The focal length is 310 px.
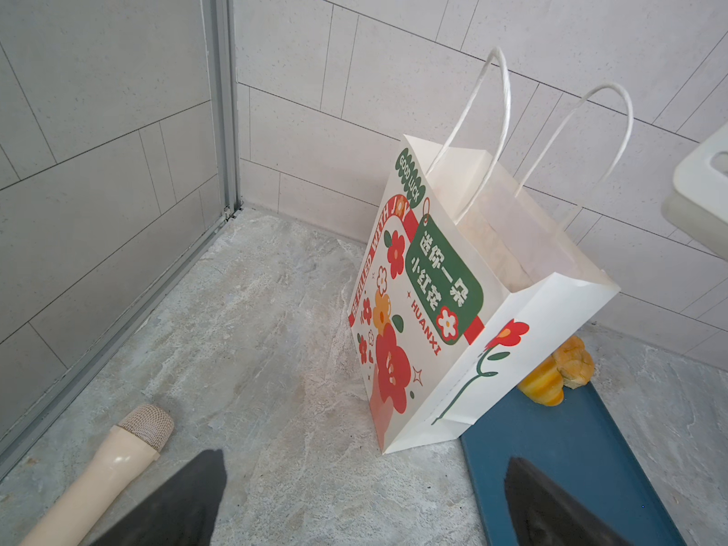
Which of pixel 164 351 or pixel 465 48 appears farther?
pixel 465 48

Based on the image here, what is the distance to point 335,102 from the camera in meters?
0.524

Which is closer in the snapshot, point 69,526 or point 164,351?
point 69,526

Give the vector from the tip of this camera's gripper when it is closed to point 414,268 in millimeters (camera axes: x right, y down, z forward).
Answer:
(46, -58, 191)

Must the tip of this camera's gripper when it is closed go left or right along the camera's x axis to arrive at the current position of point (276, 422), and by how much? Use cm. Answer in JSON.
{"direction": "left", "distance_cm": 10.6}

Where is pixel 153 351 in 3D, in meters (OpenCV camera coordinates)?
(-0.275, 0.096, 0.397)

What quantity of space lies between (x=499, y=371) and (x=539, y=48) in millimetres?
432

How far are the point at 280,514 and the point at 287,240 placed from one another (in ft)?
1.413

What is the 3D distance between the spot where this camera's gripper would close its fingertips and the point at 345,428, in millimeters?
318

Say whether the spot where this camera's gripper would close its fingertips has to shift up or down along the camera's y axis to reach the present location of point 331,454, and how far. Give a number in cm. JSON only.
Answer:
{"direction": "down", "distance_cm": 14.7}

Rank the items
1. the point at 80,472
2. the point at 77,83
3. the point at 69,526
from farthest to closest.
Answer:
the point at 77,83
the point at 80,472
the point at 69,526

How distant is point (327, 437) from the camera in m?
0.367

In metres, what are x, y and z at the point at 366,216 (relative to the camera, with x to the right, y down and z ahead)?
(0.003, -0.106, 0.637)

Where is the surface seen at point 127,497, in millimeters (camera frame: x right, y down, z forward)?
(-232, 206, 290)

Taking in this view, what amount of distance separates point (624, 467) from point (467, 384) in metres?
0.404

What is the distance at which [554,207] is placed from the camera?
56.4 centimetres

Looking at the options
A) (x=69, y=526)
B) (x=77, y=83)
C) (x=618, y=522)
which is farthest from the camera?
(x=618, y=522)

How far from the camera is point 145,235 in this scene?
456 mm

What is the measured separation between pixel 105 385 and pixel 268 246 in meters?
0.313

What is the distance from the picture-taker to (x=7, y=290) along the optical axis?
0.961ft

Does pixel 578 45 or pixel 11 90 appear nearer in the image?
pixel 11 90

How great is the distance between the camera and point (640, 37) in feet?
1.389

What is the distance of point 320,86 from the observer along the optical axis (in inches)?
20.25

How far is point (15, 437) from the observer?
30.5 centimetres

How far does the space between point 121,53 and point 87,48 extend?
4.2cm

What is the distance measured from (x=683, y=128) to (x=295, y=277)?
64.7cm

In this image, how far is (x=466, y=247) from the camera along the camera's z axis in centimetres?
21.6
